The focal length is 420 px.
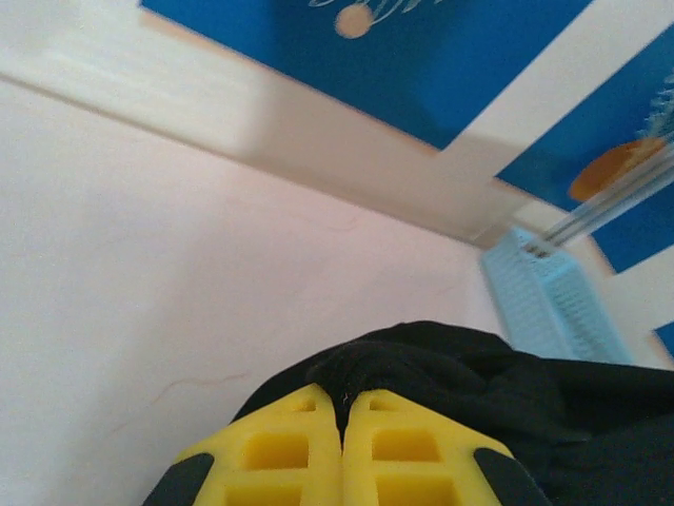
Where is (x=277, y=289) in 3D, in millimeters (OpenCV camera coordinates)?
(-65, 40, 448)

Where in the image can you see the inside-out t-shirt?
[474,369]

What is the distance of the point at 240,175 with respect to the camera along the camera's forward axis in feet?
1.703

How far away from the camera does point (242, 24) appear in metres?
0.409

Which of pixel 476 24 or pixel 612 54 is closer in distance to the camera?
pixel 476 24

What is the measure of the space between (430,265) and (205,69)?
418 mm

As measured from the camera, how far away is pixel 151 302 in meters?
0.359

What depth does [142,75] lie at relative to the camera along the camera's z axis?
1.413ft

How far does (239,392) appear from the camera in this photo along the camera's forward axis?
358mm

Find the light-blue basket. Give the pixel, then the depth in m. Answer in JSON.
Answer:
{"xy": [548, 306], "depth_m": 0.615}

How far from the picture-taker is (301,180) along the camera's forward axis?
0.595 meters

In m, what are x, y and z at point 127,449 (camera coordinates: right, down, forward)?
(-0.147, 0.138, 0.288)

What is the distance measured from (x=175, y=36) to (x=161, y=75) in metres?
0.046

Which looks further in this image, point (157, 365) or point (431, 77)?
point (431, 77)

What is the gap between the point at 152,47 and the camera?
41.0cm

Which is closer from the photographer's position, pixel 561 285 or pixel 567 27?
pixel 567 27

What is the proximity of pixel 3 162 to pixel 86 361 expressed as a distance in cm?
19.5

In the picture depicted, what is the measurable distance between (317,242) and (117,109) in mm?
273

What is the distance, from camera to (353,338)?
469 millimetres
